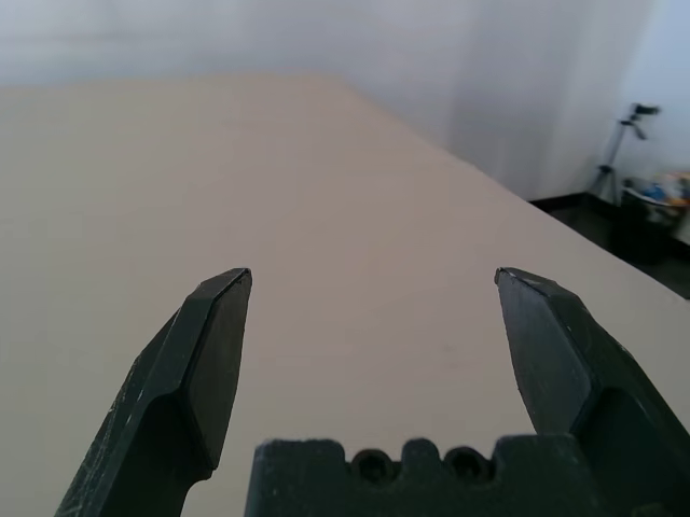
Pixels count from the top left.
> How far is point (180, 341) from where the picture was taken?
approximately 82 millimetres
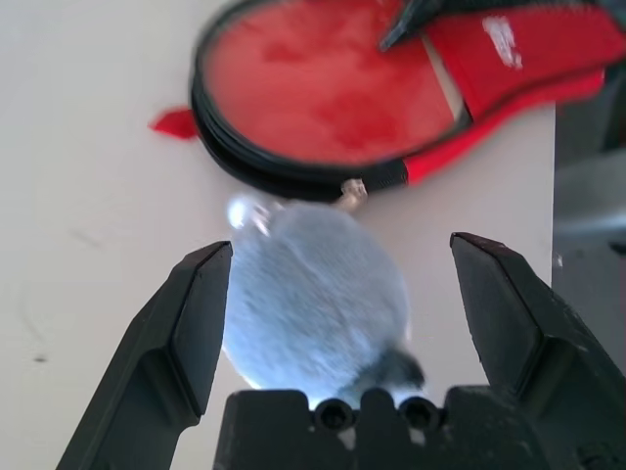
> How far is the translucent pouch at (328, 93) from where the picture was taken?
approximately 261 millimetres
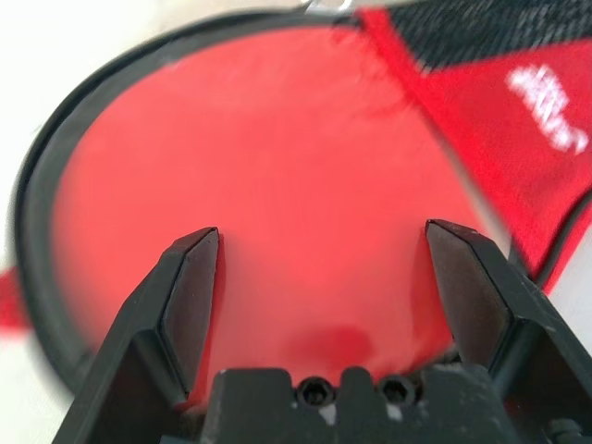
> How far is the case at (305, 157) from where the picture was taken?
approximately 152 millimetres
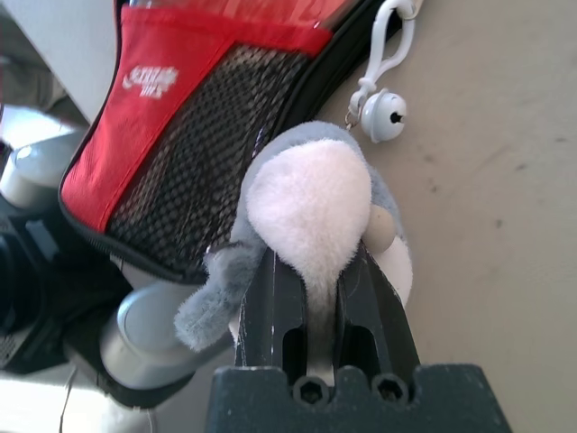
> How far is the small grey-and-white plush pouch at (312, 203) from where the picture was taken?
approximately 92 millimetres
